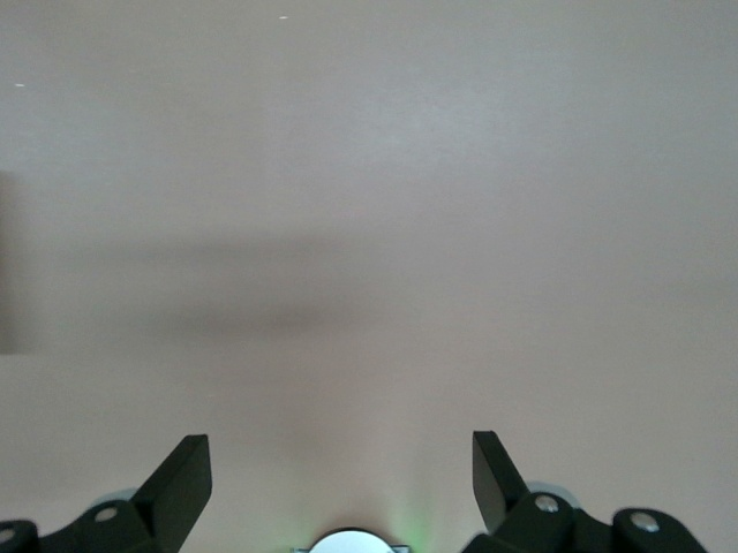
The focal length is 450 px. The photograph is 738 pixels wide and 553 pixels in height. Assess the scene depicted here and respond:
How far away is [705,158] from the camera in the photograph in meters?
0.585

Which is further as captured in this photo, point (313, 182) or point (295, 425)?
point (295, 425)

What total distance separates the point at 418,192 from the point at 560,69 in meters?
0.235

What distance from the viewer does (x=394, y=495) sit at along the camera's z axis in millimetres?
699

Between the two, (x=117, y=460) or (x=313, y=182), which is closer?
(x=313, y=182)

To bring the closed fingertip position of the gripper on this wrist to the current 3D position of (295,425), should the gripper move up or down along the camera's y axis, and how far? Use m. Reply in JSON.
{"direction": "down", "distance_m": 0.161}

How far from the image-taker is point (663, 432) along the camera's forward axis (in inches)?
26.79

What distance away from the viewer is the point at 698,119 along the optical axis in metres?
0.574

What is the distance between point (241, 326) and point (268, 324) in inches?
1.49

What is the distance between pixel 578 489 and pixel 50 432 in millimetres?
817

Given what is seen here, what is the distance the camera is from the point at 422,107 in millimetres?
566

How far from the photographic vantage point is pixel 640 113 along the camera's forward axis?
0.571 m

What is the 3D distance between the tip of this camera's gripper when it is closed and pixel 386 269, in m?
0.457

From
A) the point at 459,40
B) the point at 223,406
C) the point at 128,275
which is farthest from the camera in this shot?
the point at 223,406

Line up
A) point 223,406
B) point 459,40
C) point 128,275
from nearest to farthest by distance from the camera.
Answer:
point 459,40 < point 128,275 < point 223,406

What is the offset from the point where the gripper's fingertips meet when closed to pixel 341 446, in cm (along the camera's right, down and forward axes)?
(-3.5, 19.6, 51.3)

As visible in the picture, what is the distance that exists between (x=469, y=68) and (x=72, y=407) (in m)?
0.732

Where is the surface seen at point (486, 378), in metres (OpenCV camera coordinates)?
(0.167, 0.147, 0.654)

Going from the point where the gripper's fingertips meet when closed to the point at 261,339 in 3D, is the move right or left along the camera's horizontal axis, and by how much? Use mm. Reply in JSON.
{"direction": "left", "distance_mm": 147}

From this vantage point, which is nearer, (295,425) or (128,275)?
(128,275)

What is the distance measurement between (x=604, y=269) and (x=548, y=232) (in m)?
0.099

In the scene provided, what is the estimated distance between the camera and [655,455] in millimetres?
689

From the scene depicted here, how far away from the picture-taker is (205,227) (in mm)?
596

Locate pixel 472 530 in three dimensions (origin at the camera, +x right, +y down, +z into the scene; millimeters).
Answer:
(162, 409, 718)

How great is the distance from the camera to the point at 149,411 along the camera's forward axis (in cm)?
65.7

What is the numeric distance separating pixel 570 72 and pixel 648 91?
106mm

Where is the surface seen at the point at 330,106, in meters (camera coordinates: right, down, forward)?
(-0.053, -0.218, 0.564)
